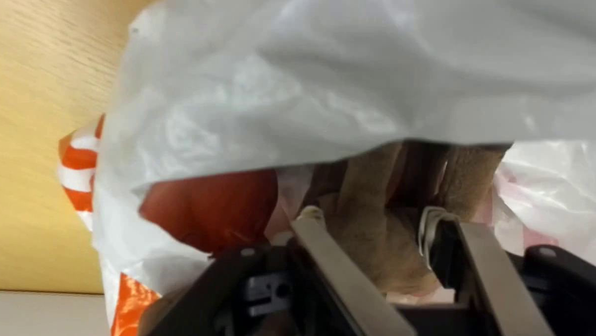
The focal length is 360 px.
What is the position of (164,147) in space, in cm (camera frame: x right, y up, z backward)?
(-3.7, 0.6, -10.1)

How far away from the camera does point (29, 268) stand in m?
0.412

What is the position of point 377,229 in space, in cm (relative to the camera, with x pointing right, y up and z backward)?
(3.3, -2.6, -15.3)

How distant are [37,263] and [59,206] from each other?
0.358 ft

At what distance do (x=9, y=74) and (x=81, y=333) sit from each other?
27.9cm

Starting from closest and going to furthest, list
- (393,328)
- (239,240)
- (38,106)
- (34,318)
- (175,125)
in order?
(393,328), (175,125), (239,240), (38,106), (34,318)

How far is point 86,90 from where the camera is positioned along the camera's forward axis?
0.878ft

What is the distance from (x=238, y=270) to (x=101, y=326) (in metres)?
0.390

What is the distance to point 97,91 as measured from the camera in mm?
267

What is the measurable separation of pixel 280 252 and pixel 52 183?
0.296 m

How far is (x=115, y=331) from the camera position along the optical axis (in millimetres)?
207

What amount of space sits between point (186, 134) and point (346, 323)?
0.063 meters

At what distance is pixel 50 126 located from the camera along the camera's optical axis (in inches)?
11.42

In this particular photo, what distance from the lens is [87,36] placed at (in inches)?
9.53

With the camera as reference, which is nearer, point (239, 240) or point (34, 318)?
point (239, 240)

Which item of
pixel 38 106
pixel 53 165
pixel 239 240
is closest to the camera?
pixel 239 240

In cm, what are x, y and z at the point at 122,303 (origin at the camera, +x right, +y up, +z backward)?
(-9.5, -7.3, -19.8)

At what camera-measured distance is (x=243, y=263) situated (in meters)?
0.106

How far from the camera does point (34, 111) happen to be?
0.283 metres

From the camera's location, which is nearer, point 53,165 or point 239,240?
point 239,240

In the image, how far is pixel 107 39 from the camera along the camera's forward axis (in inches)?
9.55

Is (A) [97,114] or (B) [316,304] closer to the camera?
(B) [316,304]

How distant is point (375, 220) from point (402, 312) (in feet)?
0.240
